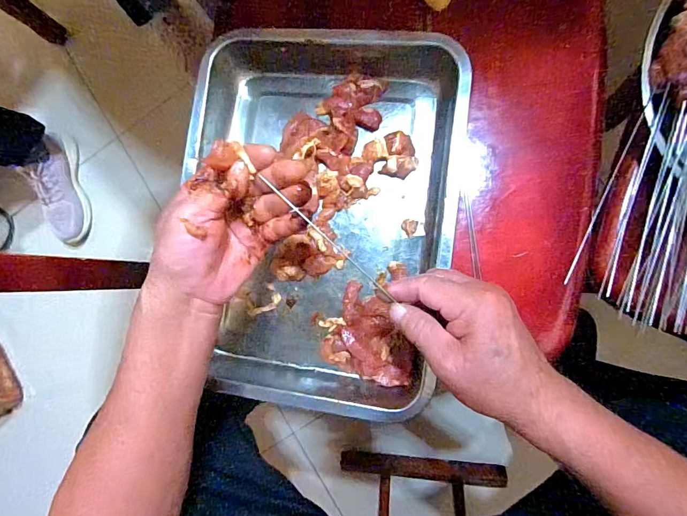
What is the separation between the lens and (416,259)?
0.371 metres

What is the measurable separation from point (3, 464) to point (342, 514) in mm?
864

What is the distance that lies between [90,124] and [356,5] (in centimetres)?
86.1

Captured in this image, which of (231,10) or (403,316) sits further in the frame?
(231,10)

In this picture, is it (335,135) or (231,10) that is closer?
(335,135)

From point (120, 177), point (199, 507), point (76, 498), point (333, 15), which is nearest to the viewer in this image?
point (76, 498)

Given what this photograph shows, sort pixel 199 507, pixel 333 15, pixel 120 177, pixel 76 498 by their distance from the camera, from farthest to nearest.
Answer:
1. pixel 120 177
2. pixel 333 15
3. pixel 199 507
4. pixel 76 498

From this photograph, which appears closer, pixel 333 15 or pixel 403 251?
pixel 403 251

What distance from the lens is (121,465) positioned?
27.4 cm

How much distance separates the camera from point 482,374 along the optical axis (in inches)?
9.37

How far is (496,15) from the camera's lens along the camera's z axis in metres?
0.383

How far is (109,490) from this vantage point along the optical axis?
0.888 feet

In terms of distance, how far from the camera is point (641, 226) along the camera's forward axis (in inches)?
13.09

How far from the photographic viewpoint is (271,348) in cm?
39.0

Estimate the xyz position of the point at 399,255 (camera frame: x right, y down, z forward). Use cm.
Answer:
(5.5, -0.3, 37.7)

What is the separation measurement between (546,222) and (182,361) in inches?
13.42

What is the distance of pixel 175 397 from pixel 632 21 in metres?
0.512

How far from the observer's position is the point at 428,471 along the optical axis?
30.01 inches

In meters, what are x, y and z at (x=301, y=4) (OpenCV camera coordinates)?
(-0.048, -0.291, 0.440)

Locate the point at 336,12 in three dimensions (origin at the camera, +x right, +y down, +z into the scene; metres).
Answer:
(-0.008, -0.278, 0.433)

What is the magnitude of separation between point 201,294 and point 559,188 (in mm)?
335

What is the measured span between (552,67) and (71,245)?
3.274 feet

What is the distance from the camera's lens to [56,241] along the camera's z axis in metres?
0.888
